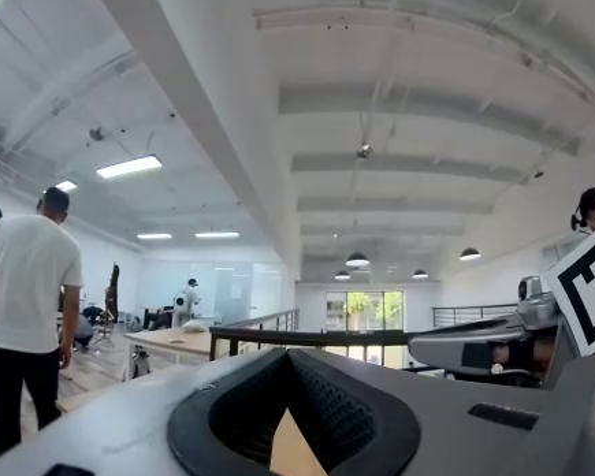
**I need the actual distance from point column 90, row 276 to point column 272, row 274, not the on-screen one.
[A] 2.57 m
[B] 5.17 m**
B

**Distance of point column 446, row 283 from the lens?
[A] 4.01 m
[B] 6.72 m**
B

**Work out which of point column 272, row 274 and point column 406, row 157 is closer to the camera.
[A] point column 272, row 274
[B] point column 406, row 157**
B

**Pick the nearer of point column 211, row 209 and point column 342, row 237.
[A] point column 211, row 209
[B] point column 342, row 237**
A

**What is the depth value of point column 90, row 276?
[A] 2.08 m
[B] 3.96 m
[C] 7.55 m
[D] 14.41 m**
B

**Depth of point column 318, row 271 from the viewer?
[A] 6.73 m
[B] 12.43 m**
A

